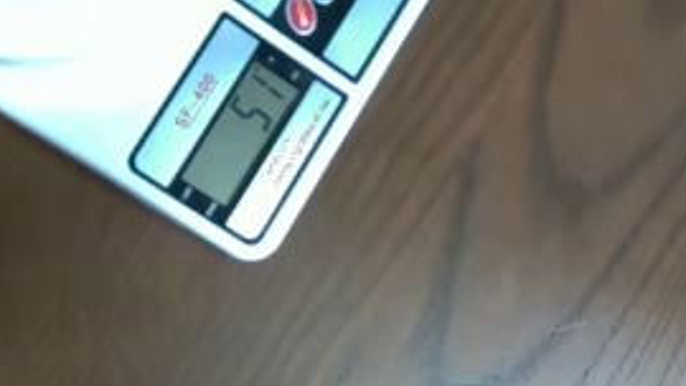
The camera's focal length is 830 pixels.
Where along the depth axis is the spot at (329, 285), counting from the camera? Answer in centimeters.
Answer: 31.7 cm
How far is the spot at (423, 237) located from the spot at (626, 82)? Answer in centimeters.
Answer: 10.9 cm
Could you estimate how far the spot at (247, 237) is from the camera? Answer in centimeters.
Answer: 29.9 cm
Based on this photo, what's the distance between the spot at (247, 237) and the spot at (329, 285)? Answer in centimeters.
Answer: 4.0 cm
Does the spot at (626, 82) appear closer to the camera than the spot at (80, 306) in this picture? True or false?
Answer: false
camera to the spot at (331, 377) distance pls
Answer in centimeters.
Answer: 31.1 cm
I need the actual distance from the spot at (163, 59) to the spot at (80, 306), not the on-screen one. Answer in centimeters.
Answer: 9.6 cm
